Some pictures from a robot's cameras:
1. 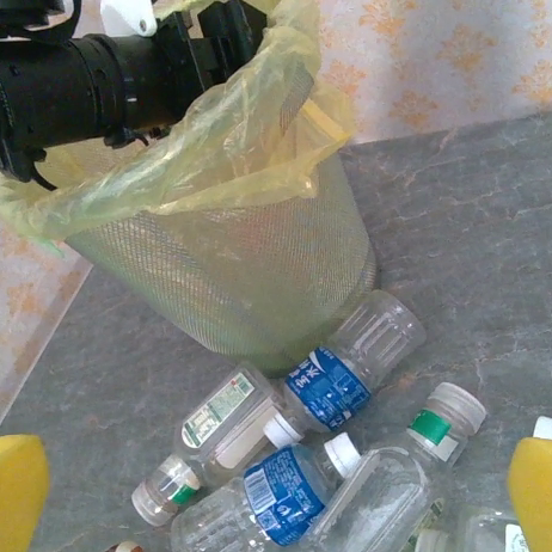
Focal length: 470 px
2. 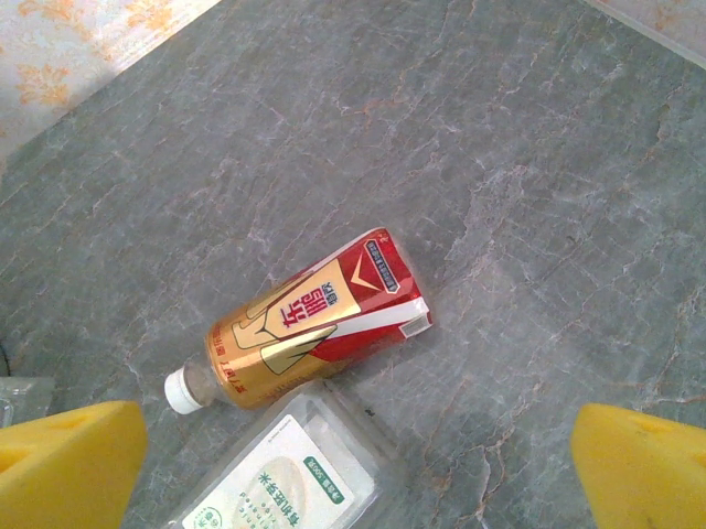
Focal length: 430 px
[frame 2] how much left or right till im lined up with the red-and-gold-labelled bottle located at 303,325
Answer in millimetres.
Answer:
32 millimetres to the left
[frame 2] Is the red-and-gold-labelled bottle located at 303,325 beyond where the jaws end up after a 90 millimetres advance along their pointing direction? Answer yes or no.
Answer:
yes
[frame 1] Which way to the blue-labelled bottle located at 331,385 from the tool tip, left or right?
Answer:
right
